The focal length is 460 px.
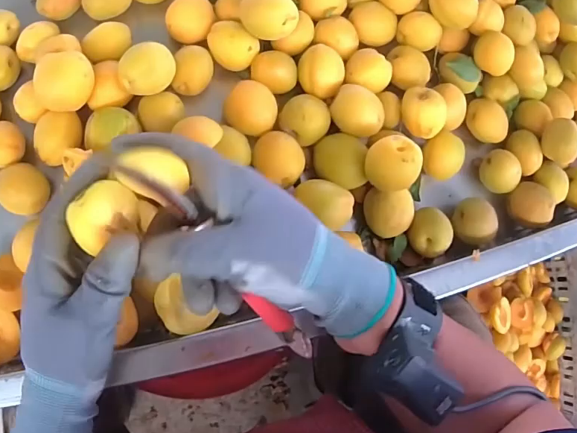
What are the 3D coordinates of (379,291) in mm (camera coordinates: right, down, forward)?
(54, 44, 267)

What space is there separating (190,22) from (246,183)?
0.684 feet

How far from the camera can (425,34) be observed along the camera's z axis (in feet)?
1.356

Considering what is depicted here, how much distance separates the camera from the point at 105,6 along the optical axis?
14.53 inches

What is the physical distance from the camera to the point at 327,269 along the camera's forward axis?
0.256 meters

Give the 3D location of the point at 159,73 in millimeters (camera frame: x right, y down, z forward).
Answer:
(-98, -115, 341)

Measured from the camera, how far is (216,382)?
50.5cm

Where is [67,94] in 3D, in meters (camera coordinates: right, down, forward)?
(-0.168, -0.097, 0.316)

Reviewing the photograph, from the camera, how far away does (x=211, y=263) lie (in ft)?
0.790

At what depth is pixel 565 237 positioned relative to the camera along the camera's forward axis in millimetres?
406

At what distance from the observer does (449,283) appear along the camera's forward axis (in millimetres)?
373

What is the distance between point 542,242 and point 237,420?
1.911 ft

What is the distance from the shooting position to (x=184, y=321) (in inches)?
12.94

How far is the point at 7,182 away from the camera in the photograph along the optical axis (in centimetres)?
32.7
